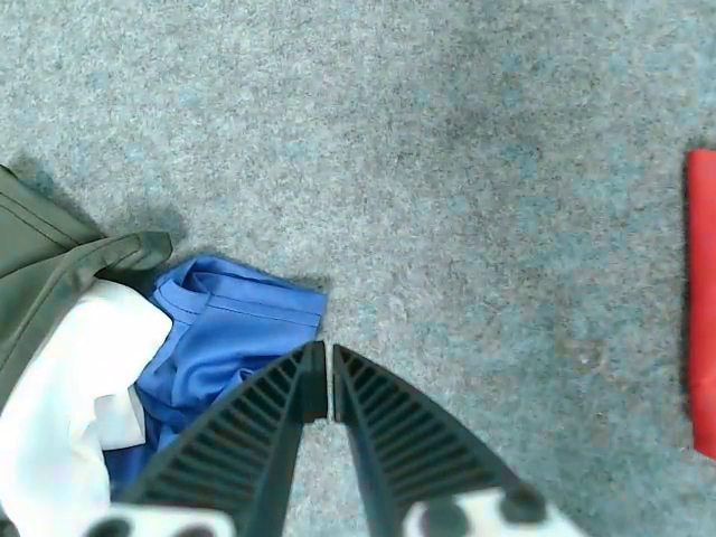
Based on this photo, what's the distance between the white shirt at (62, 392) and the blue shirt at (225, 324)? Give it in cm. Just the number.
7.8

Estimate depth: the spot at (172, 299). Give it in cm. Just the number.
24.5

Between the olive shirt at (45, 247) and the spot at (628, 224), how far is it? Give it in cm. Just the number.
30.4

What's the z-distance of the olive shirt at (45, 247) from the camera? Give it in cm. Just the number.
27.3

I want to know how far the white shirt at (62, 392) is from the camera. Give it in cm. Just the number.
22.4

